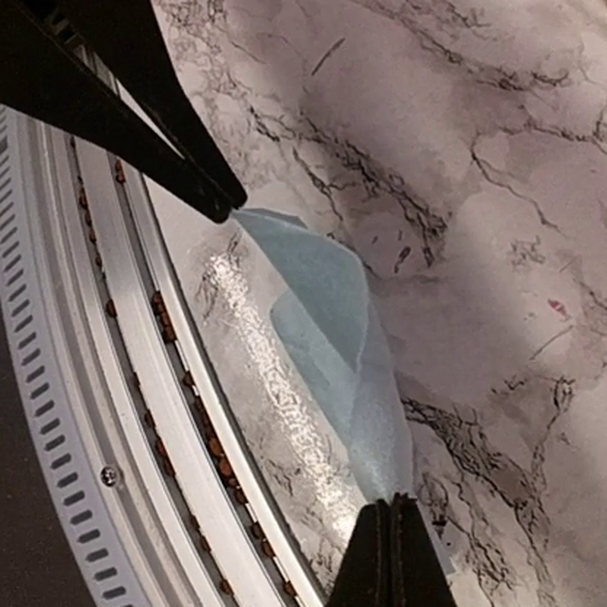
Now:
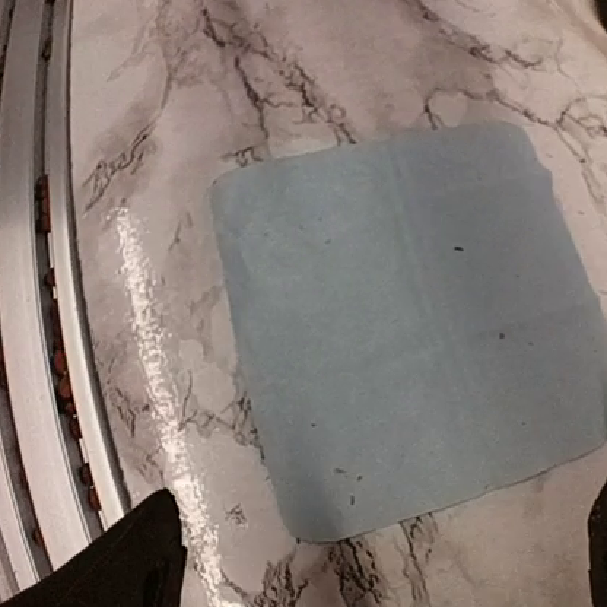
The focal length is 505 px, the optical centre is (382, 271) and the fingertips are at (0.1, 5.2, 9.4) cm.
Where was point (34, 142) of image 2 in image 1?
[137, 262]
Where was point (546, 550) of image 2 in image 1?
out of view
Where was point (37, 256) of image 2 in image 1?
[171, 362]
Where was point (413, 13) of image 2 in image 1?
[439, 60]
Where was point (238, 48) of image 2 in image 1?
[292, 140]
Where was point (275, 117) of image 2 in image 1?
[343, 199]
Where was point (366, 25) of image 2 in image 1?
[400, 85]
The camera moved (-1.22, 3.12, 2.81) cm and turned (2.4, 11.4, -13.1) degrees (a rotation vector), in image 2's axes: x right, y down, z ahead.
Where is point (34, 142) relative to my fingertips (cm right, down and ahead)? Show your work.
Same point in image 1: (137, 262)
Lens distortion: too large to triangulate
Depth ≈ 18.8 cm
Right of the camera ≈ -15.9 cm
Down from the camera ≈ -5.9 cm
Offset = (right, down, depth) − fingertips = (-15.9, -5.9, 18.8) − (0.1, 5.2, 9.4) = (-16.0, -11.1, 9.4) cm
Is that point where the fingertips would close? no
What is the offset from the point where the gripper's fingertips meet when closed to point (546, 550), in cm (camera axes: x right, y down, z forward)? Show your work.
Same point in image 1: out of view, so can't triangulate
Depth ≈ 15.4 cm
Right of the camera ≈ 5.8 cm
Down from the camera ≈ 9.9 cm
Offset = (right, down, depth) − fingertips = (5.8, 9.9, 15.4) − (0.1, 5.2, 9.4) = (5.7, 4.7, 6.0) cm
Is that point where the fingertips would close? no
